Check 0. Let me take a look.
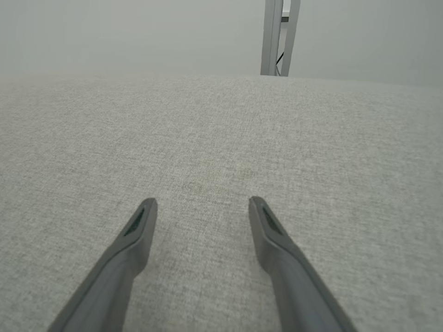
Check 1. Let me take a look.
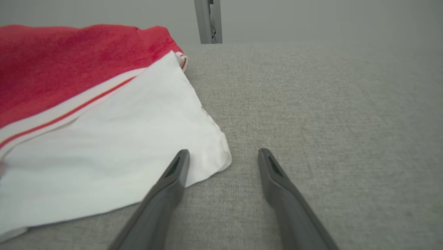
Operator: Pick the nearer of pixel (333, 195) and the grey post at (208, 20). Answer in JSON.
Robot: {"estimate": "pixel (333, 195)"}
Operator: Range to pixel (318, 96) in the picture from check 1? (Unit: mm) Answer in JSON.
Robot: {"estimate_mm": 140}
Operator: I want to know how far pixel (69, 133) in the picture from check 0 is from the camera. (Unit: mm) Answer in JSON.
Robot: {"estimate_mm": 176}
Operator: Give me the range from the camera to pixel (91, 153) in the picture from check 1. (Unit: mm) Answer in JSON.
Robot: {"estimate_mm": 97}
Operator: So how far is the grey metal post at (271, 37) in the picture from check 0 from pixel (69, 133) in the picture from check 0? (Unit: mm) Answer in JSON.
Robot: {"estimate_mm": 453}
